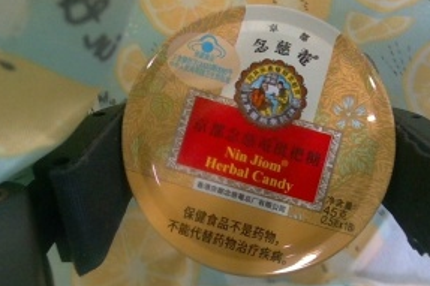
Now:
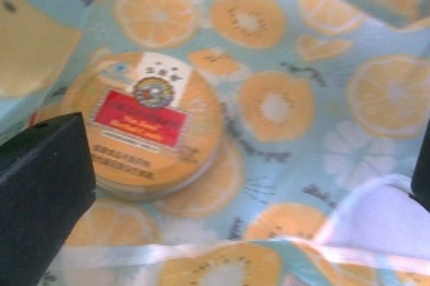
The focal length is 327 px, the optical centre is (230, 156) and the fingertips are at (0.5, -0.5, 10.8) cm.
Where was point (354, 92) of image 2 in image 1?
[412, 80]
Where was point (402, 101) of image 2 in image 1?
out of view
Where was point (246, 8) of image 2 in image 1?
out of view
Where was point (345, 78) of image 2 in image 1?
[404, 64]
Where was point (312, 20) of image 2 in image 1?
out of view
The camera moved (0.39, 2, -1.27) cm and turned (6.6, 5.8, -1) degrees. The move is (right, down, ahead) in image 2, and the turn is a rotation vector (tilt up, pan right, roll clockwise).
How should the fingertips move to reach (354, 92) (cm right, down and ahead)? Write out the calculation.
Same point in image 1: (412, 80)
Lens distortion: small
Without the rotation = (412, 80) rotated by (-6.6, -5.8, 1) degrees = (369, 124)
Parallax in y = 124 - 92 = 32 px
Pixels from centre = 124 - 156 = -32 px
Depth = (focal length × move down - pixels from centre × move ahead) / parallax = (327 × 2 - (-32) × (-1.27)) / 32 = (654 - 40.64) / 32 = 613.36 / 32 = 19.2 cm
Right of the camera = (x - centre x) × depth / focal length = (354 - 230) × 19.2 / 327 = 7.3 cm
Down from the camera = (y - centre y) × depth / focal length = (92 - 156) × 19.2 / 327 = -3.8 cm
Offset = (right, down, depth) - fingertips = (7.3, -3.8, 19.2) - (0.5, -0.5, 10.8) = (6.8, -3.3, 8.4) cm
Between the fingers? no
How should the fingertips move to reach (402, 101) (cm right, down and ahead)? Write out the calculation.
Same point in image 1: out of view, so can't triangulate
Depth by eye ≈ 18.7 cm
Right of the camera = (x - centre x) × depth / focal length = (402 - 230) × 18.7 / 327 = 9.8 cm
Down from the camera = (y - centre y) × depth / focal length = (101 - 156) × 18.7 / 327 = -3.1 cm
Offset = (right, down, depth) - fingertips = (9.8, -3.1, 18.7) - (0.5, -0.5, 10.8) = (9.3, -2.6, 7.9) cm
Between the fingers? no
